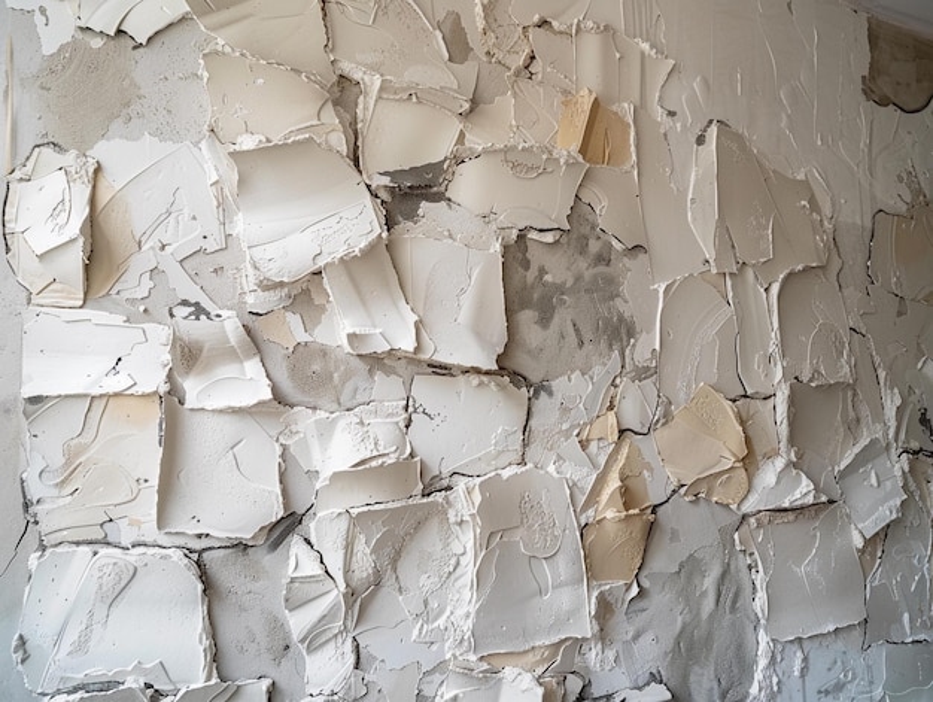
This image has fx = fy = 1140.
[INFO] depth of the irregular plaster piece at <114, 619>: 1.28 metres
[INFO] depth to pixel <115, 289>: 1.32 metres
[INFO] the irregular plaster piece at <114, 619> distance from pixel <115, 289>: 0.37 metres
[INFO] camera-to-pixel <99, 206> distance: 1.33 metres
[INFO] pixel <270, 523> z-depth: 1.34 metres
[INFO] pixel <32, 519> depth value: 1.28 metres
[INFO] pixel <32, 519> → pixel <270, 523> length: 0.26 metres
